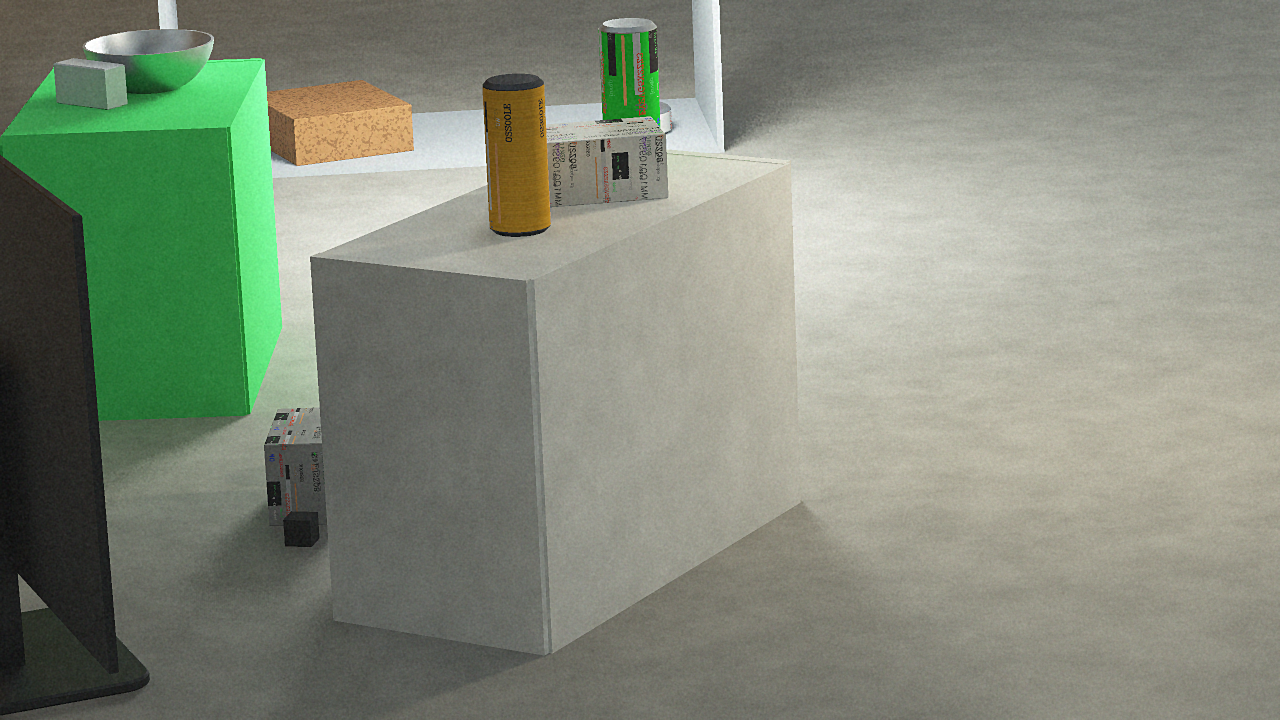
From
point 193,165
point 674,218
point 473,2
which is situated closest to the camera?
point 674,218

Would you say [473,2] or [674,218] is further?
[473,2]

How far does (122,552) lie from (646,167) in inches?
24.29

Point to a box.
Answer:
(606, 161)

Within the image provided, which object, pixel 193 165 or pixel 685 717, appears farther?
pixel 193 165

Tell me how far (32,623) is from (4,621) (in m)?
0.120

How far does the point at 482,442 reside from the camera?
3323mm

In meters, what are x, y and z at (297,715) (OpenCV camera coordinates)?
(-0.280, 0.291, 3.234)

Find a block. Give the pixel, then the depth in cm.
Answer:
(90, 84), 410.1 cm

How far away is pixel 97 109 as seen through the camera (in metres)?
4.102

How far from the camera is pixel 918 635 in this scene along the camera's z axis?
335.8 cm

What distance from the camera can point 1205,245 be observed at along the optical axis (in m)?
4.588

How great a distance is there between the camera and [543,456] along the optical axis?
3304 mm

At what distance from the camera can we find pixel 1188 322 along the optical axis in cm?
427.2

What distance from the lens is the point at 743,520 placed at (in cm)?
362.6

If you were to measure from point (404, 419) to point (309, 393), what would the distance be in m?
0.798

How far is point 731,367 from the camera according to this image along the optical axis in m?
3.575

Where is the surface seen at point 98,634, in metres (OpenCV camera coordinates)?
(-0.425, 0.215, 3.098)

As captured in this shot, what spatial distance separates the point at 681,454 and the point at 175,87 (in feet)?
3.022
